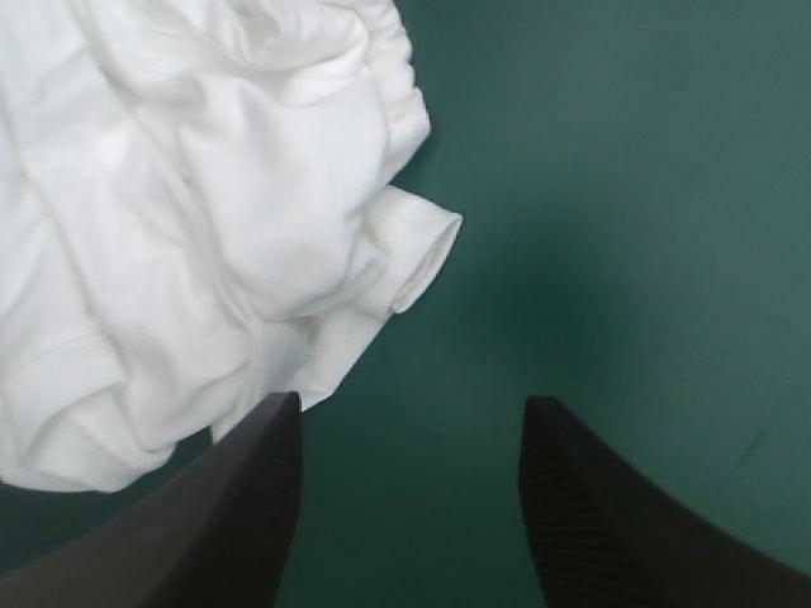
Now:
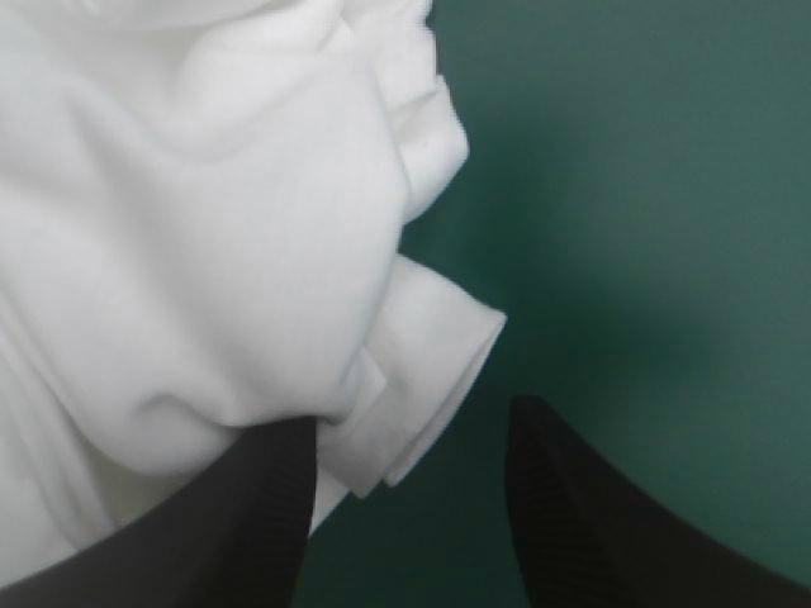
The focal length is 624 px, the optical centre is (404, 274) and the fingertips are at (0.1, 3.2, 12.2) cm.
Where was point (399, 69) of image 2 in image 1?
[392, 83]
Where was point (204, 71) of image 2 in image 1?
[295, 87]
